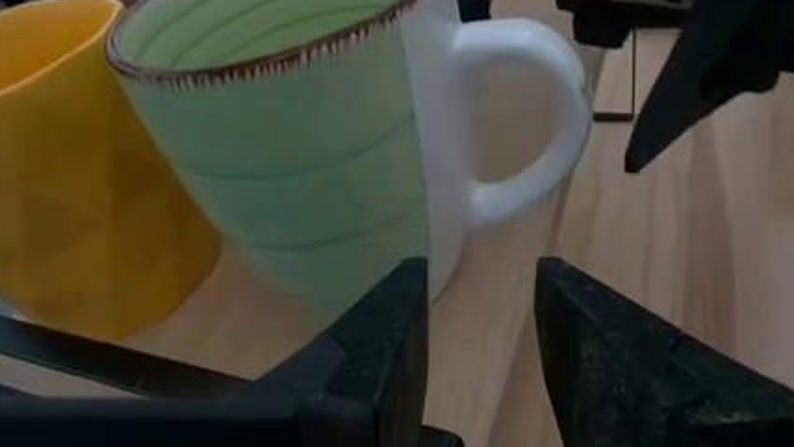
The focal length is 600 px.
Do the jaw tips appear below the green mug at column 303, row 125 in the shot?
yes
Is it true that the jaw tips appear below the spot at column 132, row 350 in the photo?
no
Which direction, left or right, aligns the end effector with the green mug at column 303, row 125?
left
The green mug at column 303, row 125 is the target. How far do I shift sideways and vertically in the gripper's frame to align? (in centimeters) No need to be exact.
left: 4, then up: 2
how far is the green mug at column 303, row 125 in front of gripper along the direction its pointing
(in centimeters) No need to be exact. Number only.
3
